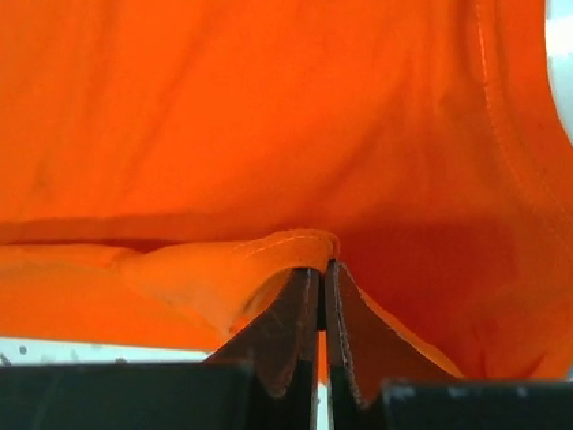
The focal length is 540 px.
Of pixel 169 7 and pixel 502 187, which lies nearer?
pixel 502 187

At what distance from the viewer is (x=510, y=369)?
0.239 meters

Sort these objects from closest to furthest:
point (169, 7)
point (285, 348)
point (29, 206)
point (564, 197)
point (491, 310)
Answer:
point (285, 348), point (564, 197), point (491, 310), point (169, 7), point (29, 206)

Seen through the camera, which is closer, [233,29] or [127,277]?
[233,29]

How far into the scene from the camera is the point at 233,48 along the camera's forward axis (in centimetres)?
28.4

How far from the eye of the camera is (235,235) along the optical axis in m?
0.308

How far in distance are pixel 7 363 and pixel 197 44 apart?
31.2 centimetres

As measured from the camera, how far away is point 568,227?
0.713ft

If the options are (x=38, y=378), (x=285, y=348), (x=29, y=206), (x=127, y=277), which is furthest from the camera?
(x=29, y=206)

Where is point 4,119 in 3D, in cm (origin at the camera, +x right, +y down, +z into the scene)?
(-19.2, -6.6, 38.0)

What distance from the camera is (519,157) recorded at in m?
0.223

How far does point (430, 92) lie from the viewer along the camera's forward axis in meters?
0.238

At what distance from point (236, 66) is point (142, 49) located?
0.210 feet

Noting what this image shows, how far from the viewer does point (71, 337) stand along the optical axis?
0.386 metres

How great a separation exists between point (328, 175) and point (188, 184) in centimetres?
8.9

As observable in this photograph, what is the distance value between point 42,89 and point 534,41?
11.65 inches

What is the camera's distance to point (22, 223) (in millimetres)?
395

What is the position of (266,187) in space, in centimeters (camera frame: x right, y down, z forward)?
(-1.0, -1.5, 29.2)

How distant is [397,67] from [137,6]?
0.517 feet

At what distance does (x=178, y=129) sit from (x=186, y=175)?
0.027 metres

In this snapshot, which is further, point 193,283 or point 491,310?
point 193,283

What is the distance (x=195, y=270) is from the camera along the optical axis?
0.874 ft

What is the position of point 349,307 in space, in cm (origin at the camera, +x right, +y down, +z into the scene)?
(1.3, 1.8, 10.5)
